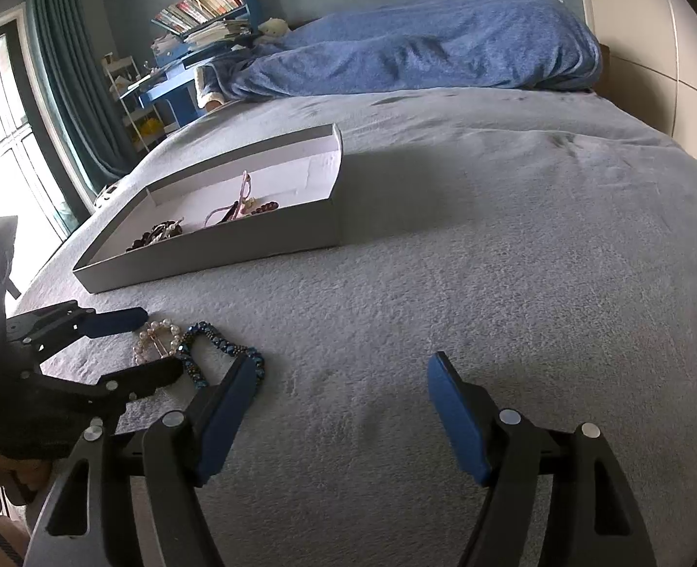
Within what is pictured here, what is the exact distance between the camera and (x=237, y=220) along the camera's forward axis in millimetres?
187

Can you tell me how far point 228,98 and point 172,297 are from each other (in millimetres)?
992

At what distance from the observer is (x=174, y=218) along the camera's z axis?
1.028 feet

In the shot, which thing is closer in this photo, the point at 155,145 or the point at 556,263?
the point at 556,263

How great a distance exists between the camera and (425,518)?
0.266 feet

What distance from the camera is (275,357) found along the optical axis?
149mm

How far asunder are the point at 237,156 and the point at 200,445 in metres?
0.355

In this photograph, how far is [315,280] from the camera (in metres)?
0.185

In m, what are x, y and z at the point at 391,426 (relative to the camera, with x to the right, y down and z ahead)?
(0.018, 0.058, 0.112)

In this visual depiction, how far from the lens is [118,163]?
58.36 inches

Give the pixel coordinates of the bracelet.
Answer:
(225, 349)

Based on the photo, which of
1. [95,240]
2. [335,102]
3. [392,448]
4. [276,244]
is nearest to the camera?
[392,448]

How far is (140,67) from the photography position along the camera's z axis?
135.0 cm

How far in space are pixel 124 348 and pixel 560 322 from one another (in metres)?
0.280

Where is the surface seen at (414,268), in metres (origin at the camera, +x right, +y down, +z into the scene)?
(0.039, -0.009, 0.176)

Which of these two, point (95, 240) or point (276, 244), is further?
point (95, 240)

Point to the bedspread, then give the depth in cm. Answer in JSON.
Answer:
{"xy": [512, 256], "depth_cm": 16.6}

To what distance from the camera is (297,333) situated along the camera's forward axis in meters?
0.158

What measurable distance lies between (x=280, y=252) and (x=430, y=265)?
0.103 metres
